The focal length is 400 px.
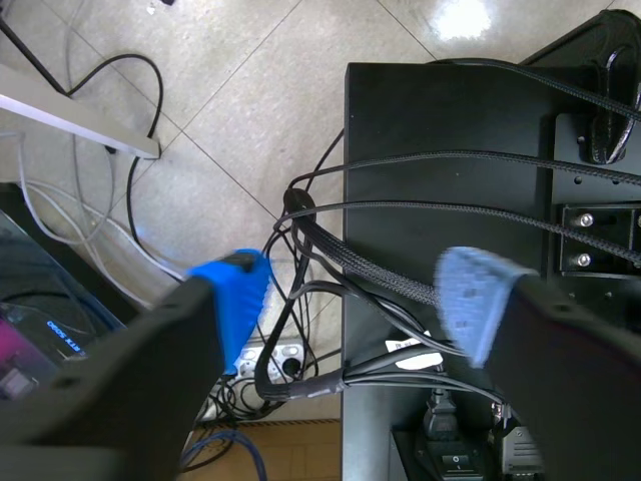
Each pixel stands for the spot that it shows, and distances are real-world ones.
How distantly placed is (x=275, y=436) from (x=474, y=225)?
2.180ft

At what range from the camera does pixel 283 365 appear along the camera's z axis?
0.792 m

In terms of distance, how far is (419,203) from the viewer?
25.0 centimetres

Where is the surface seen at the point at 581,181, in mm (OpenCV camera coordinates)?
(203, -53, 306)

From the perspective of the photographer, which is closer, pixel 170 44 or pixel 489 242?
pixel 489 242

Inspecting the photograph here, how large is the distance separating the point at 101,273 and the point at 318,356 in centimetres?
48.1

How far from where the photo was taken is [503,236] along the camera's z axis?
1.049 ft

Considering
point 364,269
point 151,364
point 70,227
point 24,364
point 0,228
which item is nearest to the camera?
point 151,364

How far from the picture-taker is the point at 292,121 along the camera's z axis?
78.7 cm

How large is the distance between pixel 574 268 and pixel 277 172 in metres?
0.597

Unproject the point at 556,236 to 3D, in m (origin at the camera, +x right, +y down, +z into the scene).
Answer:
(0.185, -0.009, 0.311)

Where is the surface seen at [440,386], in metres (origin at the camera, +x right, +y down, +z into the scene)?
(0.086, 0.101, 0.289)

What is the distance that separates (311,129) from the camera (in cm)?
78.9

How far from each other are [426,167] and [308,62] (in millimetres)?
564

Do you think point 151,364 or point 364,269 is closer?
point 151,364

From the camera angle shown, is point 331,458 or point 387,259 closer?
point 387,259

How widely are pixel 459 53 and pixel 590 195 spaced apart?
56.2 cm

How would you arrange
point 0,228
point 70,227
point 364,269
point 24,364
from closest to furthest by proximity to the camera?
point 364,269 < point 24,364 < point 0,228 < point 70,227

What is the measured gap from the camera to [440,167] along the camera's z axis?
1.023 ft

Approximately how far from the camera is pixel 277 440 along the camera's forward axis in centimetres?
78.7

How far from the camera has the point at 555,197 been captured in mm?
309

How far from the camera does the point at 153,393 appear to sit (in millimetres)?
79

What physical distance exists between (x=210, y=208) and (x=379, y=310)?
23.47 inches
